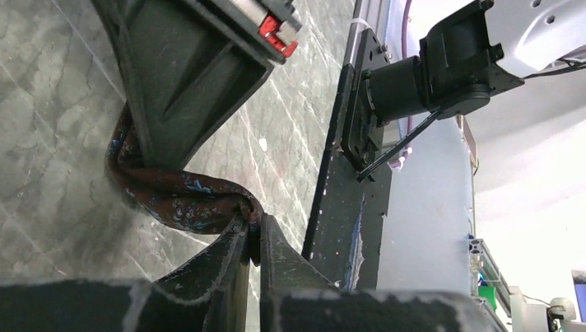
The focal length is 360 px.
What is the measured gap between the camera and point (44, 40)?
158mm

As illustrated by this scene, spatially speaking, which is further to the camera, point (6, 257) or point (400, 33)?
point (400, 33)

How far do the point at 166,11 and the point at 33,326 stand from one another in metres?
0.134

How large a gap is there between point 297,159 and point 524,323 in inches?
32.94

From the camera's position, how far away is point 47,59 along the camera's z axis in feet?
0.516

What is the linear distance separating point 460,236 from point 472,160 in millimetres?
283

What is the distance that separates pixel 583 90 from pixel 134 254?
108.1 centimetres

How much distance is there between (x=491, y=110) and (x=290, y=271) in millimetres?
1041

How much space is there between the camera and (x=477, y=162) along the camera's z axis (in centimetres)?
95.7

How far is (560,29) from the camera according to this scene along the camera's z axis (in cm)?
28.2

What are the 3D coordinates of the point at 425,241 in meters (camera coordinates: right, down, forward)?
(0.191, 0.110, 0.524)

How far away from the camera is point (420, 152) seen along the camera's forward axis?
0.577 meters

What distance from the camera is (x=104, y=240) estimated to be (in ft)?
0.533

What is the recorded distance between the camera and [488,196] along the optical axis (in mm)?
1305

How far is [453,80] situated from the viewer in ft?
1.104

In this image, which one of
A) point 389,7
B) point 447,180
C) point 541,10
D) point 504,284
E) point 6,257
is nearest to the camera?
point 6,257

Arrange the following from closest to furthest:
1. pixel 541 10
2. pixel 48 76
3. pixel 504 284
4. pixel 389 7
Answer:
pixel 48 76, pixel 541 10, pixel 389 7, pixel 504 284

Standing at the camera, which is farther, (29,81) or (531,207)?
(531,207)

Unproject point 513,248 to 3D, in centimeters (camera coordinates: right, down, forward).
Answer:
(97.8, 36.8, 161.9)

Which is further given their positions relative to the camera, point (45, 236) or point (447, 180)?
point (447, 180)

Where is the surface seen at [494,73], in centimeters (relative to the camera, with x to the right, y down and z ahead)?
(17.5, -8.0, 32.2)

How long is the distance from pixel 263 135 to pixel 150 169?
120 millimetres

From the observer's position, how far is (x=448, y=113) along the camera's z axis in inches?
14.46
